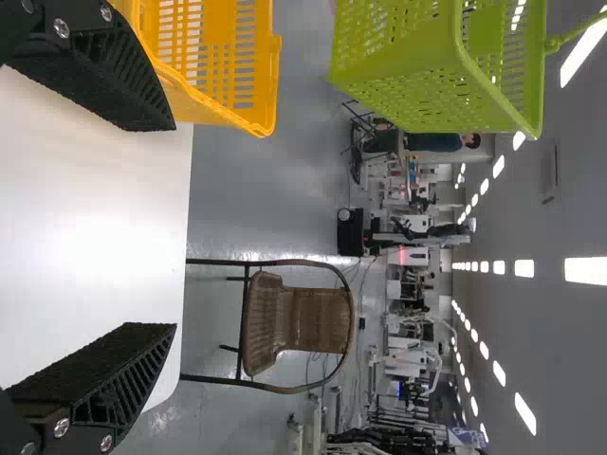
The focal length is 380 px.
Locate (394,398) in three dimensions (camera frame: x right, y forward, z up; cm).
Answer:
(174.2, 750.2, -351.0)

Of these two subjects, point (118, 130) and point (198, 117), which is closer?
point (198, 117)

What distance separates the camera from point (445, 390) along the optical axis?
27.560 feet

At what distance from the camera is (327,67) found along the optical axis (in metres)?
4.160

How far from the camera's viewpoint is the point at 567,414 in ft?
13.985

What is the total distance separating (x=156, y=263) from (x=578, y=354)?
16.031 feet

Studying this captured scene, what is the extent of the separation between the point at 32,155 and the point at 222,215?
169.1 centimetres

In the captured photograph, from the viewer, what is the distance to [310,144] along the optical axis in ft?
11.699

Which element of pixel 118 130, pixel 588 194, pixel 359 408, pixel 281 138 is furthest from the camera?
pixel 359 408

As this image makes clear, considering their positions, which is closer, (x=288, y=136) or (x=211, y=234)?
(x=211, y=234)

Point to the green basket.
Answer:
[408,85]

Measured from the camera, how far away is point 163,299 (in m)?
0.590

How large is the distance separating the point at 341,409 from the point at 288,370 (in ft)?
7.638

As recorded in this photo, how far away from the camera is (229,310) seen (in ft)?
7.034

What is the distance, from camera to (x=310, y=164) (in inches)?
140.45

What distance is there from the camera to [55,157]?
0.413 m

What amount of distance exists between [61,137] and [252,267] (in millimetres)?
2026

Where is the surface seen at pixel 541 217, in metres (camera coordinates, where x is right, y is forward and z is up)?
(3.249, 5.163, 0.109)
